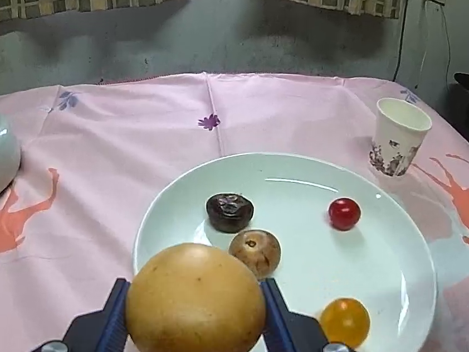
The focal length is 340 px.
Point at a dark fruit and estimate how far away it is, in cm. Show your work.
Position in the image: (230, 211)
Opposite edges: (206, 213), (253, 213)
Size in pixels = 253 - 206 = 47 px
Physical size: about 4.1 cm
Distance = focal length * physical size / size in pixels = 340 * 4.1 / 47 = 29.7 cm
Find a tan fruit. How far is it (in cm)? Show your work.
Position in the image: (254, 253)
Opposite edges: (239, 232), (277, 268)
Size in pixels = sqrt((277 - 239)^2 + (268 - 232)^2) = 52 px
Physical size: about 4.1 cm
Distance = focal length * physical size / size in pixels = 340 * 4.1 / 52 = 26.8 cm
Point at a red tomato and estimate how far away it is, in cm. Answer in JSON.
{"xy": [345, 214], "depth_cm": 29.8}
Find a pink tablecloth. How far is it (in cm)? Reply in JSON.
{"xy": [83, 191], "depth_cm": 34.6}
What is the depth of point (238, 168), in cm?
34.7
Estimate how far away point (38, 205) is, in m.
0.334
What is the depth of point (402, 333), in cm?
21.1
